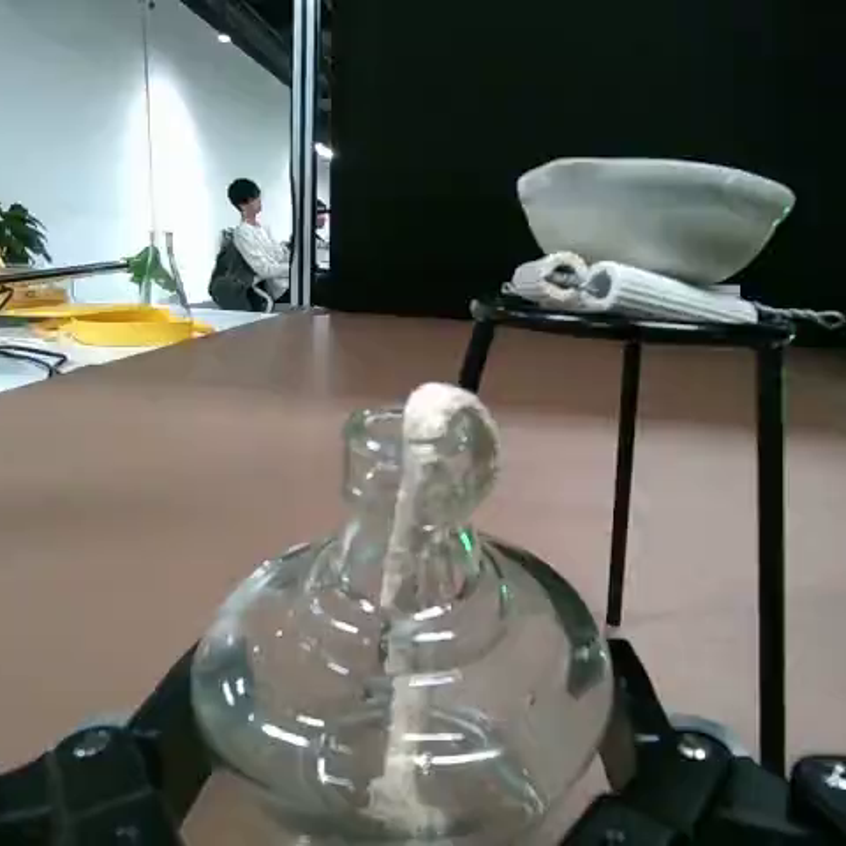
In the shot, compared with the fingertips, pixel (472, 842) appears lower.
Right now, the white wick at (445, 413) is 6.9 centimetres from the gripper tips.
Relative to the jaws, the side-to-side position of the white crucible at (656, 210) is 5.1 centimetres to the right.
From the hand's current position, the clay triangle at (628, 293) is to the right.
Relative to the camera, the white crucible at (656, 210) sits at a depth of 14.3 centimetres.
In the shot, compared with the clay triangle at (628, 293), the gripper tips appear lower.
